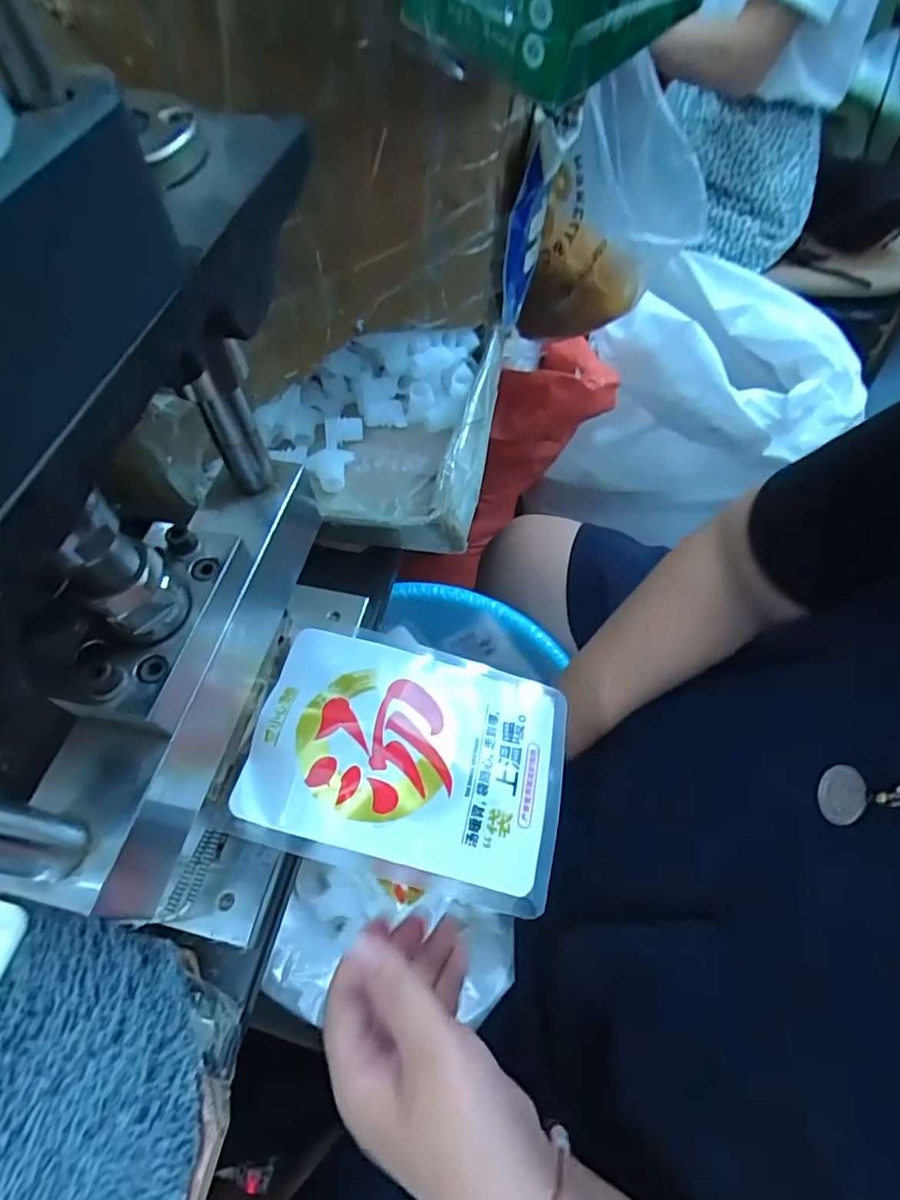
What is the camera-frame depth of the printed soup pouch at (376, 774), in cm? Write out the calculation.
Edge pixels: (255, 725), (559, 813)
Actual span parallel to the image plane ≈ 17.4 cm
Apparent span = √((559 − 255)² + (813 − 725)²) = 316 px
Focal length ≈ 570 px
Distance = focal length × actual span ÷ apparent span = 570 × 17.4 ÷ 316 = 31.4 cm
